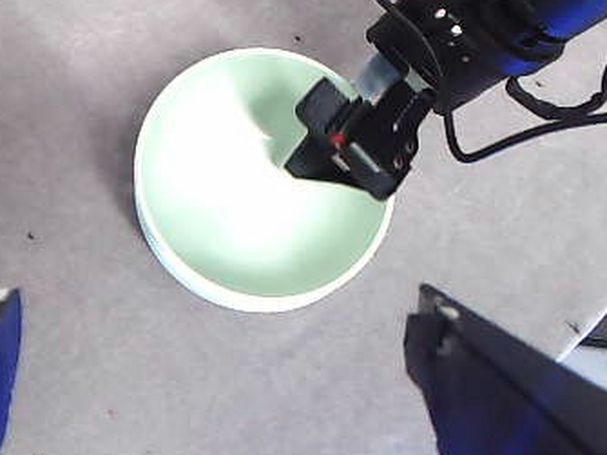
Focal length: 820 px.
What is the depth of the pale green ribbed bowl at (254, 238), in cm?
46.2
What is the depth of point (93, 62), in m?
0.528
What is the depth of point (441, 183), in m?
0.524
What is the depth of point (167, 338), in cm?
46.9
